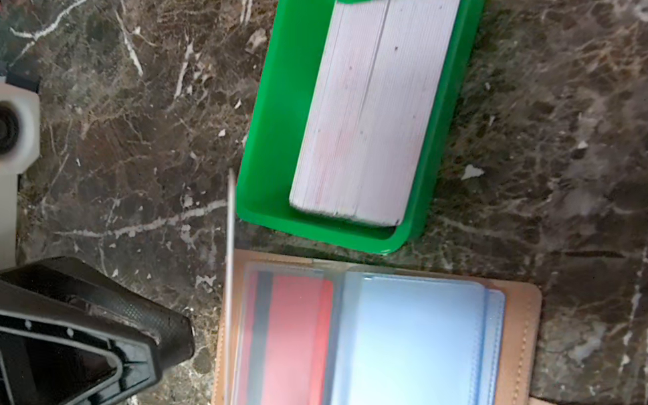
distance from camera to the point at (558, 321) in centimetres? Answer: About 19.9 cm
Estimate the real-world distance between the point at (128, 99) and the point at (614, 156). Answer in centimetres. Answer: About 33.4 cm
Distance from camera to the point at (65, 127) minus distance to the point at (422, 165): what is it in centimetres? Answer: About 23.5 cm
